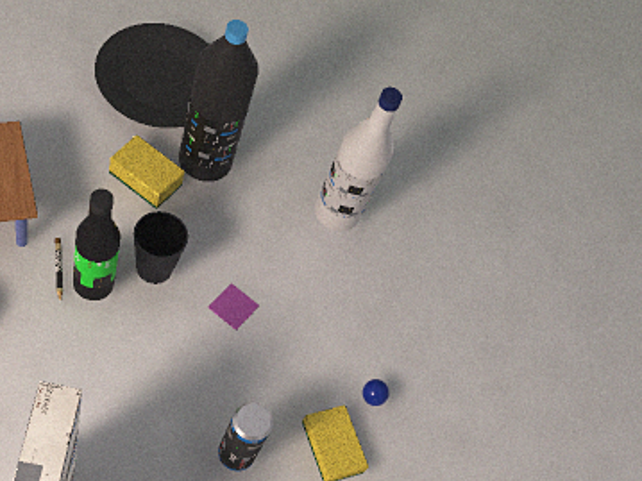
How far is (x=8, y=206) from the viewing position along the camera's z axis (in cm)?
144.3

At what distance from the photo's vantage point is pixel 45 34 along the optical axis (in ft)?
5.681

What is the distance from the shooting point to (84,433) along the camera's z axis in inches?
55.27

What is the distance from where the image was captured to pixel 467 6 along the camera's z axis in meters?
2.000

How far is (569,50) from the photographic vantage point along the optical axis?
2.004m

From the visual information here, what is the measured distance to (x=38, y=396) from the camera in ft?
3.678

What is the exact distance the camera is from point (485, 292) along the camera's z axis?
5.508 ft

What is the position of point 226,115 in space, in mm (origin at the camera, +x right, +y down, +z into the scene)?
(-138, -181, 1516)

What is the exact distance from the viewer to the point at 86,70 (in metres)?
1.714

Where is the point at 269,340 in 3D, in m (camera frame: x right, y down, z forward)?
(-0.077, 0.150, 1.543)

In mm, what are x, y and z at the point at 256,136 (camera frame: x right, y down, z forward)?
(-107, -171, 1728)

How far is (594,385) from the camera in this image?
1638mm
